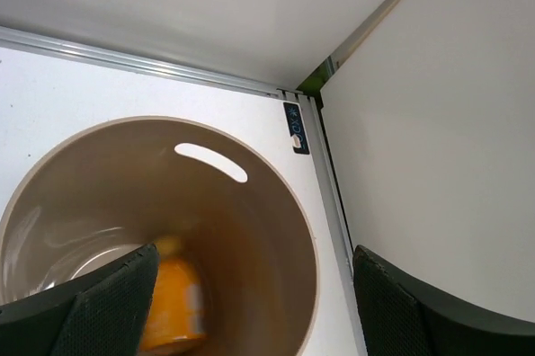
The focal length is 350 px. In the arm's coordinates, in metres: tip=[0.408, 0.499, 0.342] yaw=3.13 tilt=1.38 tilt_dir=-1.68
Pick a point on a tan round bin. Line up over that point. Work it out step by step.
Tan round bin: at (116, 188)
Spot straight below the gripper: (133, 339)
Offset right in the picture: about -0.056 m
Offset up in the picture: about 0.092 m
Picture right, in the arm's axes = (cos(yaw), sin(yaw)) = (cos(3.13), sin(3.13)) = (-1.000, 0.012)
Picture up, in the arm's axes = (-sin(yaw), cos(yaw)) = (-0.012, -1.000)
Move = offset right * picture right + offset up * picture up = -0.056 * (-1.000, 0.012) + 0.092 * (-0.012, -1.000) = (0.055, -0.093) m
Target = tip + move = (0.408, 0.499) + (0.055, -0.093) = (0.463, 0.406) m
Distance to move = sqrt(0.055^2 + (-0.093)^2) = 0.108 m
Lined up to begin with (within 0.02 m)? 0.108 >= 0.02, so no
